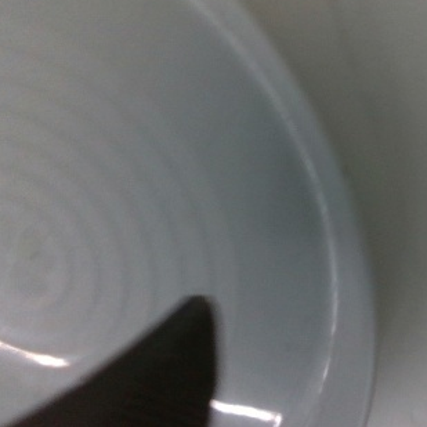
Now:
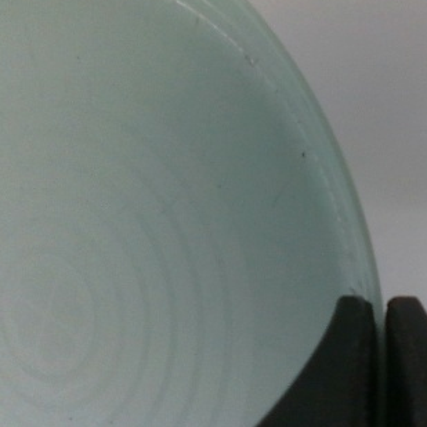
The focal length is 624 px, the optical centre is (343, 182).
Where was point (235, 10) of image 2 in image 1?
out of view
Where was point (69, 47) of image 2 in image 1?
out of view
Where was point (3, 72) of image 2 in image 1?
out of view
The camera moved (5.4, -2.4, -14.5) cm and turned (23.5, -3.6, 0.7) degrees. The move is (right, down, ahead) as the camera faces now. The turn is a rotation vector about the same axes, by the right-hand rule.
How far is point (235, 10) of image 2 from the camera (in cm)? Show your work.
In image 1: out of view, so can't triangulate
Depth by eye ≈ 28.3 cm
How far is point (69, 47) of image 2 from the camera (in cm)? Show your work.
In image 1: out of view, so can't triangulate
Depth by eye ≈ 13.5 cm
